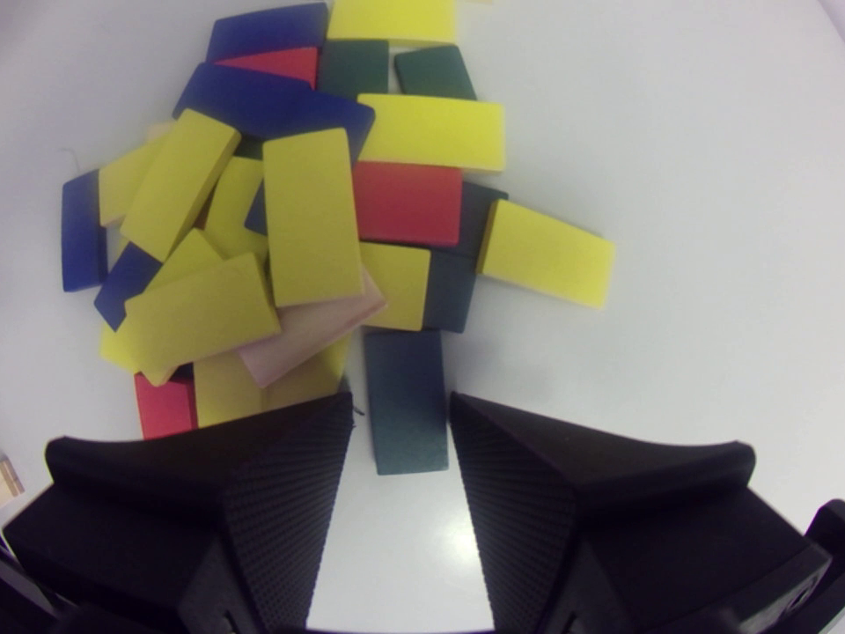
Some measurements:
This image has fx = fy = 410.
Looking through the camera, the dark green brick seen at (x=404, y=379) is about 11 cm away.
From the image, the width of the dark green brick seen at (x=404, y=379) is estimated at 2 cm.
